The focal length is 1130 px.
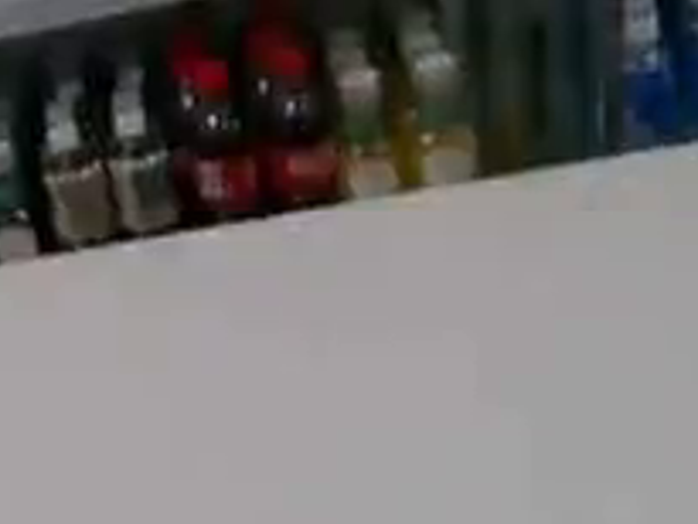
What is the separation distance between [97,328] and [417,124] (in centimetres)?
83.7

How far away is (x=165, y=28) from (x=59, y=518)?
1.029 m

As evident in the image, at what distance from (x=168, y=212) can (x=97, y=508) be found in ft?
2.933

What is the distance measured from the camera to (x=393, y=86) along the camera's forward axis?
115.7 centimetres

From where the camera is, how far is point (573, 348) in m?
0.305

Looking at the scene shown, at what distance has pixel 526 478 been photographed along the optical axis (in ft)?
0.862

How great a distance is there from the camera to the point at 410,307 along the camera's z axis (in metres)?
0.329

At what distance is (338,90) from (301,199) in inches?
4.36

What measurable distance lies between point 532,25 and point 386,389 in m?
0.815

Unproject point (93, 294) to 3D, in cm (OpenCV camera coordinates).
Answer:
(-8.2, 1.0, 35.7)

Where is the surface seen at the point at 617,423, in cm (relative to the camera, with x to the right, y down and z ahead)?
(5.9, 3.8, 27.7)

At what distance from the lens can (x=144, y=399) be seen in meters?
0.302

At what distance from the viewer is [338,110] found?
44.73 inches

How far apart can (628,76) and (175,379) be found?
3.009 ft

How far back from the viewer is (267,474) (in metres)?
0.270

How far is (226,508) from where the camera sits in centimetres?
26.0

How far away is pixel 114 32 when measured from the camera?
1265 mm

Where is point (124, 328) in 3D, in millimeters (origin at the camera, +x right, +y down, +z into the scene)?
(-68, 20, 335)
